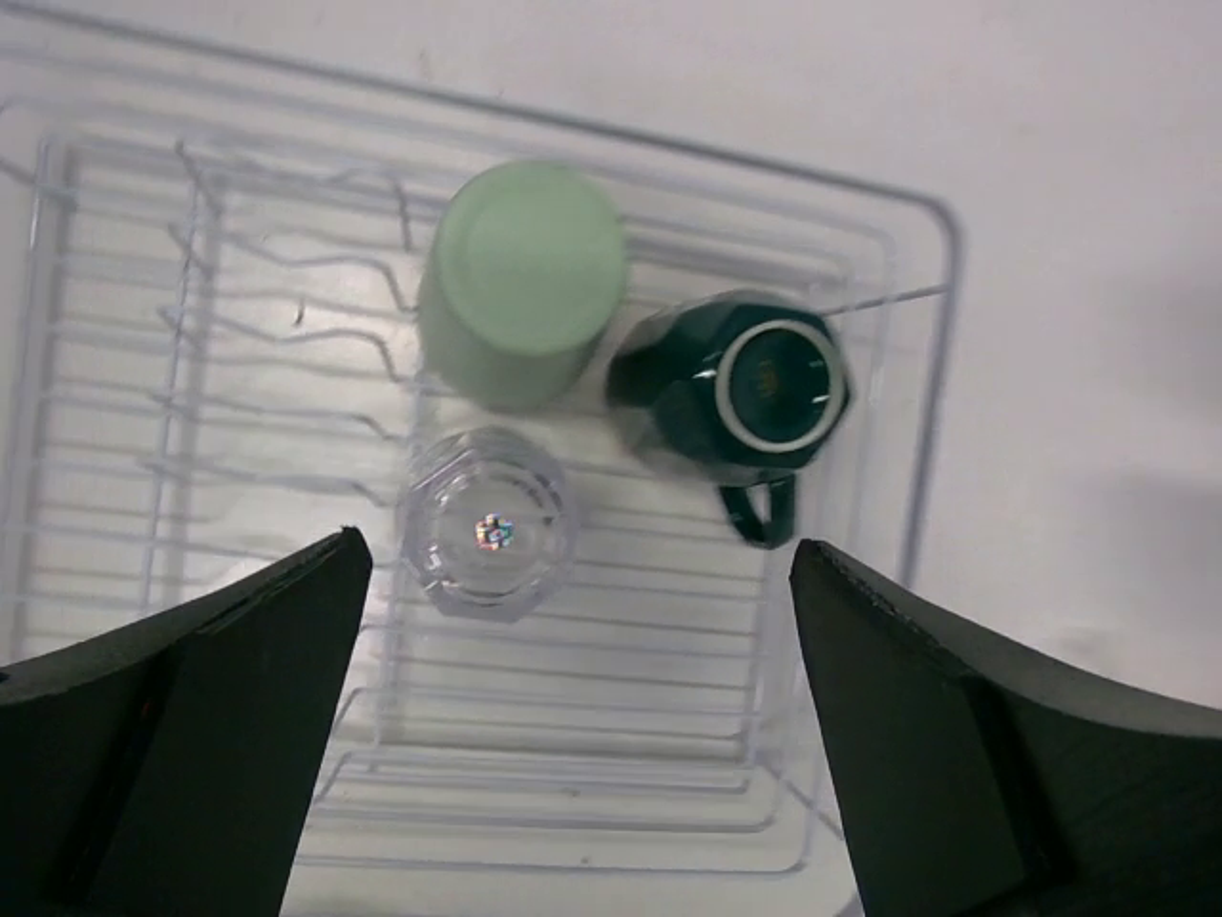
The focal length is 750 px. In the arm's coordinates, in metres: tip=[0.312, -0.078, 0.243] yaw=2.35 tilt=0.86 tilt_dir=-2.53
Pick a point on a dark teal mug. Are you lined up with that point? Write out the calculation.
Dark teal mug: pixel (728, 386)
Going straight down, the gripper lands at: (527, 498)
Error right in the picture ≈ 0.068 m
Error up in the picture ≈ 0.041 m
Picture right, in the arm's axes = (cos(yaw), sin(yaw)) = (cos(2.35), sin(2.35)) = (-0.703, 0.711)
Picture up, in the arm's axes = (-sin(yaw), cos(yaw)) = (-0.711, -0.703)
Move = error right · picture right + error up · picture up = 0.068 · (-0.703, 0.711) + 0.041 · (-0.711, -0.703) = (-0.077, 0.020) m
Target = tip + move = (0.312, -0.078) + (-0.077, 0.020) = (0.235, -0.058) m
Distance to move = √((-0.077)² + 0.020²) = 0.080 m
Lined up (within 0.02 m)? 0.080 ≥ 0.02, so no
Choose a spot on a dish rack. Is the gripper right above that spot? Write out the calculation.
Dish rack: pixel (222, 211)
Going straight down, the gripper lands at: (527, 498)
Error right in the picture ≈ -0.139 m
Error up in the picture ≈ 0.129 m
Picture right, in the arm's axes = (cos(yaw), sin(yaw)) = (cos(2.35), sin(2.35)) = (-0.703, 0.711)
Picture up, in the arm's axes = (-sin(yaw), cos(yaw)) = (-0.711, -0.703)
Move = error right · picture right + error up · picture up = -0.139 · (-0.703, 0.711) + 0.129 · (-0.711, -0.703) = (0.006, -0.190) m
Target = tip + move = (0.312, -0.078) + (0.006, -0.190) = (0.318, -0.268) m
Distance to move = √(0.006² + (-0.190)²) = 0.190 m
Lined up (within 0.02 m)? 0.190 ≥ 0.02, so no
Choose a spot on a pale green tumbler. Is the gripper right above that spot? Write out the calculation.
Pale green tumbler: pixel (524, 281)
Going straight down, the gripper lands at: (527, 498)
Error right in the picture ≈ -0.005 m
Error up in the picture ≈ 0.070 m
Picture right, in the arm's axes = (cos(yaw), sin(yaw)) = (cos(2.35), sin(2.35)) = (-0.703, 0.711)
Picture up, in the arm's axes = (-sin(yaw), cos(yaw)) = (-0.711, -0.703)
Move = error right · picture right + error up · picture up = -0.005 · (-0.703, 0.711) + 0.070 · (-0.711, -0.703) = (-0.046, -0.053) m
Target = tip + move = (0.312, -0.078) + (-0.046, -0.053) = (0.266, -0.131) m
Distance to move = √((-0.046)² + (-0.053)²) = 0.070 m
Lined up (within 0.02 m)? 0.070 ≥ 0.02, so no
